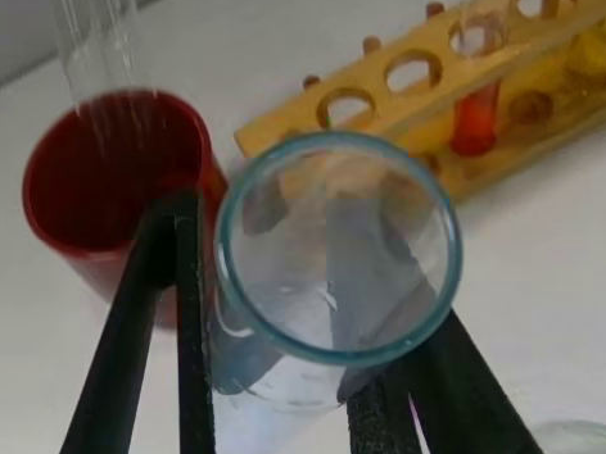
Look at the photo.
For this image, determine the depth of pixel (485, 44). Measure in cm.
33.7 cm

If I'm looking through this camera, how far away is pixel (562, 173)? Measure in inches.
15.8 in

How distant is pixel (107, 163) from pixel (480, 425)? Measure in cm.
30.5 cm

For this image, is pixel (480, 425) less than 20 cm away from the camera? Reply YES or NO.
YES

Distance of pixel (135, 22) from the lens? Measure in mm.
499 mm

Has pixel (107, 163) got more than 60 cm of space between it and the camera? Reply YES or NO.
NO

